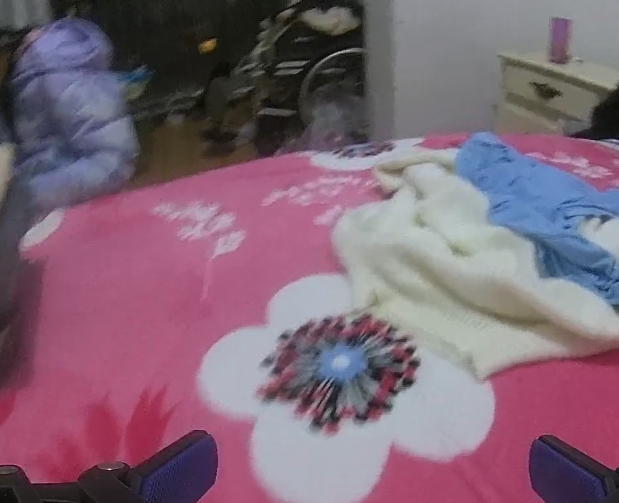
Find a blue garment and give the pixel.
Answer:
(553, 208)

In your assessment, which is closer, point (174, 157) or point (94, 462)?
point (94, 462)

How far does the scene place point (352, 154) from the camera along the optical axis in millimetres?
760

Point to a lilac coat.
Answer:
(64, 104)

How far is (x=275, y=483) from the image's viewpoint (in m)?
0.281

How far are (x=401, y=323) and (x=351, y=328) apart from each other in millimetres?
43

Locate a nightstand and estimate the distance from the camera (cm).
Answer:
[553,83], 131.2 cm

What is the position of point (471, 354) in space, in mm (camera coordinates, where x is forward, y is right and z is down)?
(354, 124, 78)

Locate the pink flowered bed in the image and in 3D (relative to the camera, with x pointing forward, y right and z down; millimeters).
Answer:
[176,312], at (456, -129, 55)

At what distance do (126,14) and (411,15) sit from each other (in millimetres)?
1974

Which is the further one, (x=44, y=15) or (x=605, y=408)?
(x=44, y=15)

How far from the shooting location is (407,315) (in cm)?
41.2

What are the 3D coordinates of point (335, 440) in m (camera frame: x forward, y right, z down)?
(0.305, 0.016, 0.124)

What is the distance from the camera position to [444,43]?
1583 mm

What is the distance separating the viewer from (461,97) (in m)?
1.667

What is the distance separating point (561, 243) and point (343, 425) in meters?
0.244

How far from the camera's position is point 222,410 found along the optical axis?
34.1 cm

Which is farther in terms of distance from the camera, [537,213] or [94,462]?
[537,213]

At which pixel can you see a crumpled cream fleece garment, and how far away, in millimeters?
(476, 293), 383 millimeters

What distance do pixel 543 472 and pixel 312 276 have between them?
0.378 metres

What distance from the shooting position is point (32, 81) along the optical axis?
2.873 feet

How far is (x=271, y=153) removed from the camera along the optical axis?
2223mm
